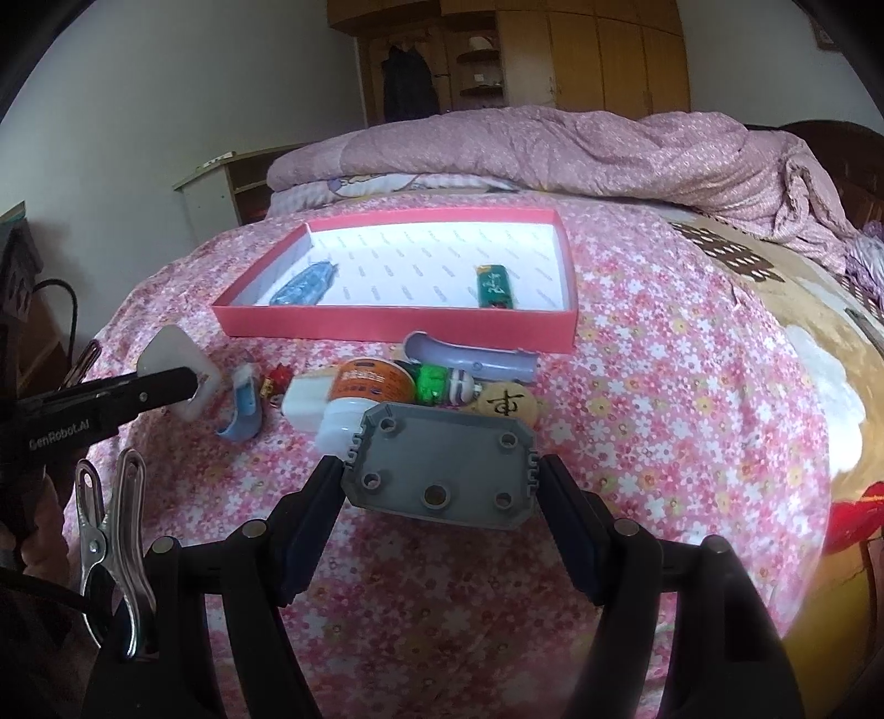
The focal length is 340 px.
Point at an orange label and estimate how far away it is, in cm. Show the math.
Position in the image: (366, 378)
Opposite edges: (335, 378), (412, 381)
Size in the image = sqrt((412 - 335)^2 + (381 - 378)^2) = 77 px
Real size: about 3.8 cm
Distance = focal length * real size / size in the image = 340 * 3.8 / 77 = 16.8 cm
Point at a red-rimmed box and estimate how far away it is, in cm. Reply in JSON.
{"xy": [379, 243], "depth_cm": 34.6}
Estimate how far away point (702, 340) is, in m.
0.18
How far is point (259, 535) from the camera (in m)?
0.07
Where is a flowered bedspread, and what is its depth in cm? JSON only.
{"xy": [685, 413], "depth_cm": 15.8}
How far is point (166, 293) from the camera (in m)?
0.36
